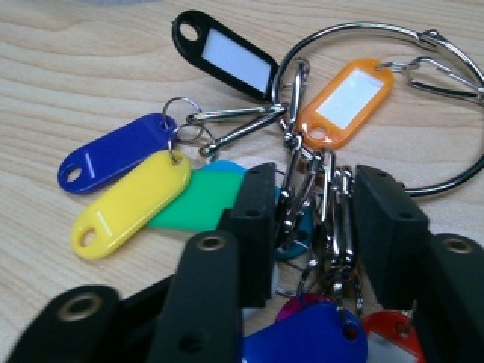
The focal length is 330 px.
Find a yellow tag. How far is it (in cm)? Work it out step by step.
Position in the image: (136, 198)
Edge pixels: (75, 251), (182, 157)
Size in the image = sqrt((182 - 75)**2 + (251 - 157)**2) = 142 px
Actual size ~ 4.7 cm
Depth = focal length * actual size / size in the image = 330 * 4.7 / 142 = 10.9 cm
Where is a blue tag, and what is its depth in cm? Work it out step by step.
Position in the image: (103, 161)
Edge pixels: (59, 182), (175, 124)
Size in the image = sqrt((175 - 59)**2 + (182 - 124)**2) = 130 px
Actual size ~ 4.7 cm
Depth = focal length * actual size / size in the image = 330 * 4.7 / 130 = 11.9 cm
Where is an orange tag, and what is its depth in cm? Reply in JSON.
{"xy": [351, 96], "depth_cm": 13.2}
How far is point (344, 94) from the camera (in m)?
0.13
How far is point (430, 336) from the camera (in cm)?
6.2
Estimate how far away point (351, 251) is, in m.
0.09
